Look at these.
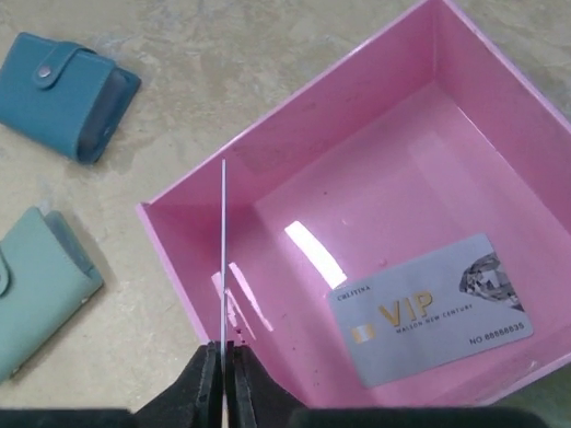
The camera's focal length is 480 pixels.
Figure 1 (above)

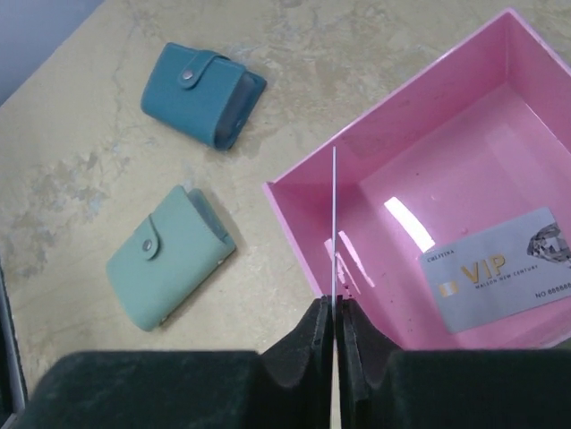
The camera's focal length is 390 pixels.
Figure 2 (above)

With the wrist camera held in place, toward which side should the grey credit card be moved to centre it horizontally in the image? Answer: left
